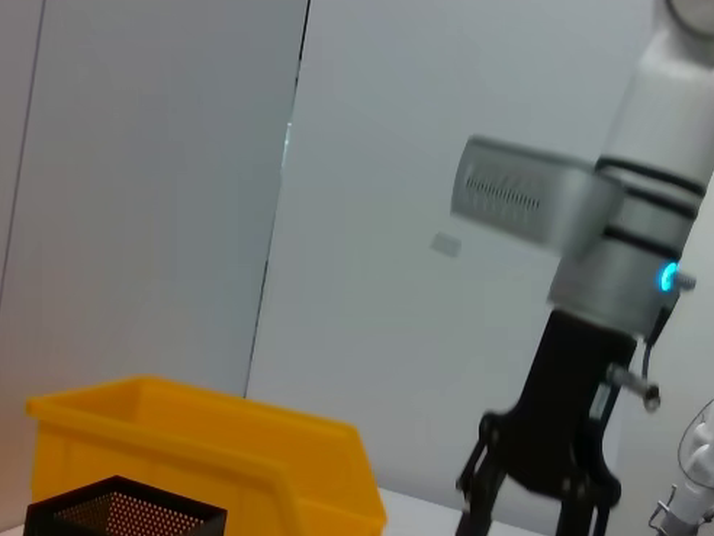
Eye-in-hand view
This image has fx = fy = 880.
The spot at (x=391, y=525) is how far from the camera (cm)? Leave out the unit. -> 80.9
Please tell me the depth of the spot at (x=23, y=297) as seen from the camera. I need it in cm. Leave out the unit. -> 62.4
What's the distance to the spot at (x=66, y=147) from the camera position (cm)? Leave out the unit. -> 63.7
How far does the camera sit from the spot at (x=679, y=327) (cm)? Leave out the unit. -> 250.2
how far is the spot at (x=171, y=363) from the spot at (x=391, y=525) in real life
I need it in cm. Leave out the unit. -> 25.1
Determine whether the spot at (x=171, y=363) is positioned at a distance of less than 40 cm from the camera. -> no
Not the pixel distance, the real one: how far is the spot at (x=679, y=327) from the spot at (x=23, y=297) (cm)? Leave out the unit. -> 219.8
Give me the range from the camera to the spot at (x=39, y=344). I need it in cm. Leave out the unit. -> 65.1
